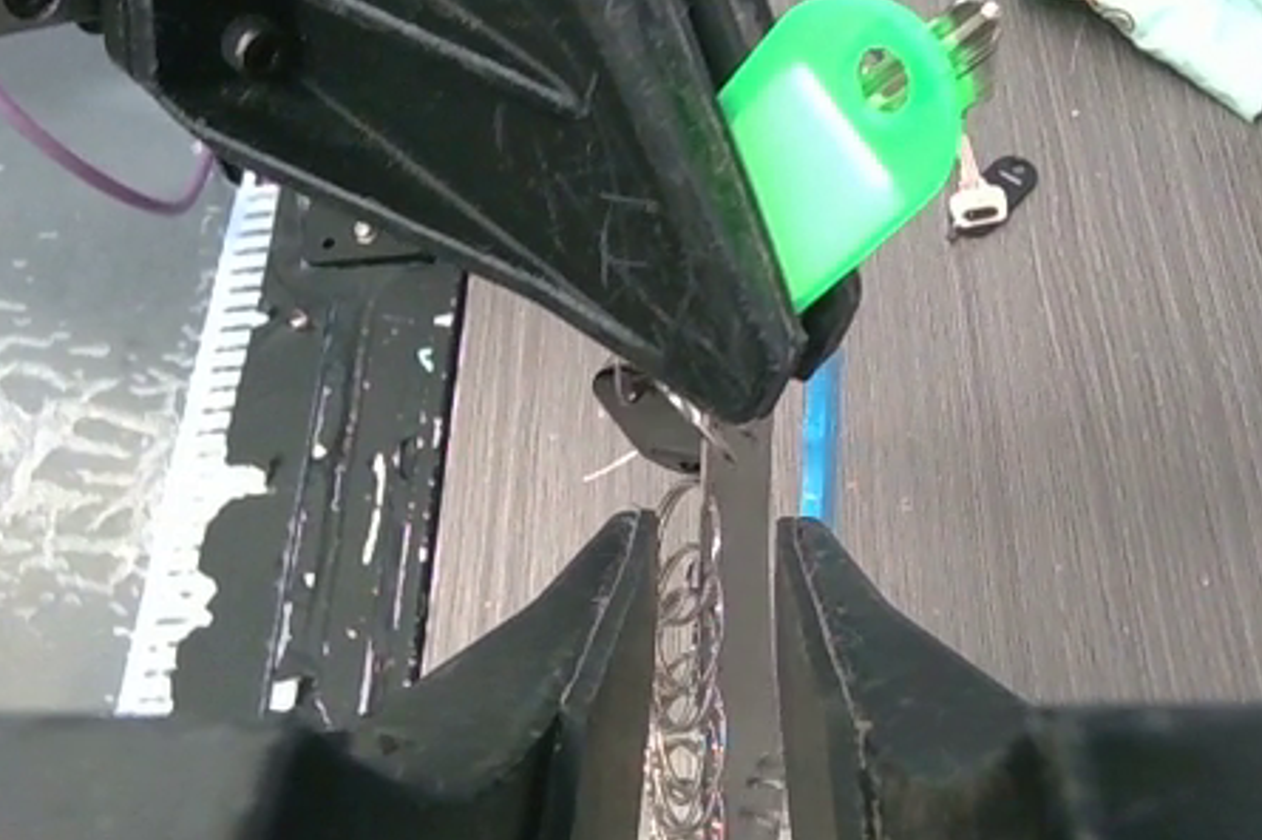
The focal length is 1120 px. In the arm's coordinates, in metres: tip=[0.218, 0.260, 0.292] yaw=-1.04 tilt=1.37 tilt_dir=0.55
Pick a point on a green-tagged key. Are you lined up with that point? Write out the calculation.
Green-tagged key: at (855, 92)
Spot straight below the gripper: (714, 537)
Gap right in the picture ≈ 0.020 m
Gap up in the picture ≈ 0.018 m
Picture right, in the arm's axes = (cos(yaw), sin(yaw)) = (cos(-1.04), sin(-1.04)) = (0.506, -0.862)
Picture up, in the arm's axes = (-sin(yaw), cos(yaw)) = (0.862, 0.506)
Move = gap right * picture right + gap up * picture up = 0.020 * (0.506, -0.862) + 0.018 * (0.862, 0.506) = (0.026, -0.008) m
New position = tip + move = (0.218, 0.260) + (0.026, -0.008) = (0.244, 0.252) m
Distance to move = sqrt(0.026^2 + (-0.008)^2) = 0.027 m
Lined up (within 0.02 m)? 0.027 >= 0.02, so no
